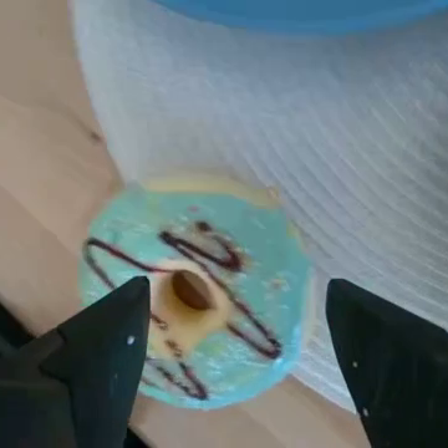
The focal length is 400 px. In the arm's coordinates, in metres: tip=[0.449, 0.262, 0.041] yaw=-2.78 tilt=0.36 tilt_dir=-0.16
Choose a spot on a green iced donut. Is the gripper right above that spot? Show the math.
Green iced donut: at (196, 305)
Spot straight below the gripper: (250, 288)
Error right in the image ≈ -0.018 m
Error up in the image ≈ -0.009 m
Image right, in the arm's axes = (cos(yaw), sin(yaw)) = (cos(-2.78), sin(-2.78)) = (-0.935, -0.354)
Image up, in the arm's axes = (-sin(yaw), cos(yaw)) = (0.354, -0.935)
Move = error right * image right + error up * image up = -0.018 * (-0.935, -0.354) + (-0.009) * (0.354, -0.935) = (0.014, 0.015) m
Target = tip + move = (0.449, 0.262) + (0.014, 0.015) = (0.463, 0.277) m
Distance to move = sqrt(0.014^2 + 0.015^2) = 0.021 m
Lined up (within 0.02 m)? 0.021 >= 0.02, so no
